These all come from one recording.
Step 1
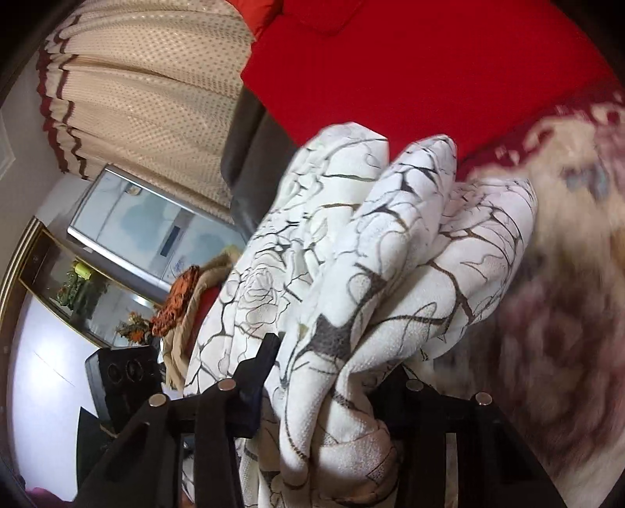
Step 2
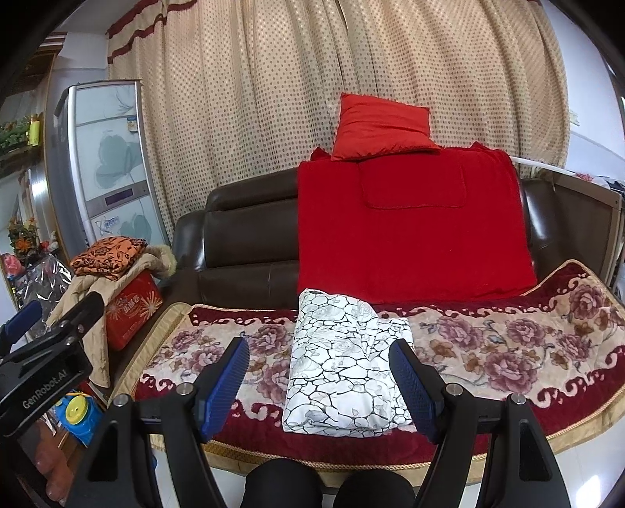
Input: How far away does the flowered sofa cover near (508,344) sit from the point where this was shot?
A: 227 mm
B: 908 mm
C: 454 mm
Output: C
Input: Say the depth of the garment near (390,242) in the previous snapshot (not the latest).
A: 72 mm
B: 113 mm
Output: A
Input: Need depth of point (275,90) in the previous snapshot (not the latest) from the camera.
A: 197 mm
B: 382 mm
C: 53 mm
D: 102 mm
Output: B
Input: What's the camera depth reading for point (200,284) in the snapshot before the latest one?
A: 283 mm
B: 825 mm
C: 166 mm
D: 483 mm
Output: B
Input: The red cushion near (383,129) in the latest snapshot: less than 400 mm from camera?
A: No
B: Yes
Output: A
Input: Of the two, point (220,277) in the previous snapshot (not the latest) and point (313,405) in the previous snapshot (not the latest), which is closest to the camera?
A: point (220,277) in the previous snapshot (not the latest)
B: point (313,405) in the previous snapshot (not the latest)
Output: B
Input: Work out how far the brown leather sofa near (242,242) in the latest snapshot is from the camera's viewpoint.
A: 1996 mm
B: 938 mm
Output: B
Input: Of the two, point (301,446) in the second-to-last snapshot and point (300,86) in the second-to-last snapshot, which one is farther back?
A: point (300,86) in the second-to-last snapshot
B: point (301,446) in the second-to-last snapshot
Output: A
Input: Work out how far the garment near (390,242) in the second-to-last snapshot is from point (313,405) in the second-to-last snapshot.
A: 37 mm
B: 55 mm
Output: B
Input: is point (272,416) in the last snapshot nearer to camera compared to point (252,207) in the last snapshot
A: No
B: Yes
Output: B
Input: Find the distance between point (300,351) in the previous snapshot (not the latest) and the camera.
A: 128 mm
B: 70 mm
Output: B
